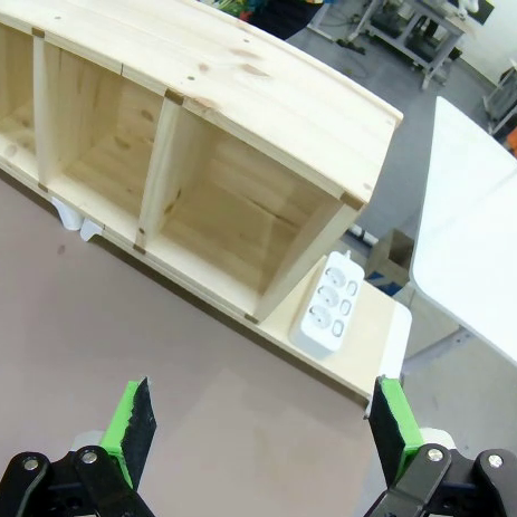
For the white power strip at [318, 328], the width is 7 centimeters.
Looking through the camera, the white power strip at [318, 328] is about 57 centimeters away.
